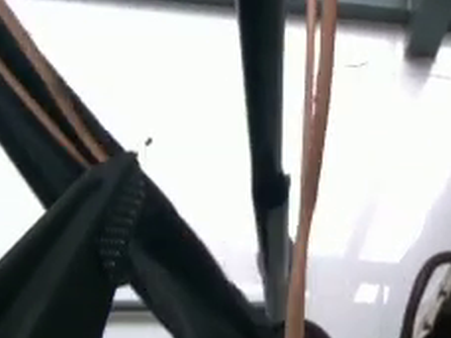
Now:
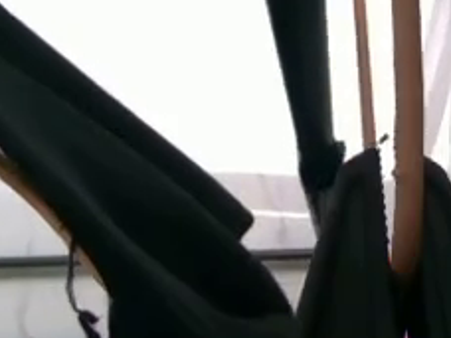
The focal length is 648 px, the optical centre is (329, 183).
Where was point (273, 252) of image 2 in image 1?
hidden
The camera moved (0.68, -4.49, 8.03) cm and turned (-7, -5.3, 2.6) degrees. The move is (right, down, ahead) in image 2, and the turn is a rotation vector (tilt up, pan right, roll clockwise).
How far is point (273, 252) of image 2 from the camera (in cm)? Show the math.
Match in image 1: hidden, so can't triangulate
Estimated depth ~ 126.6 cm
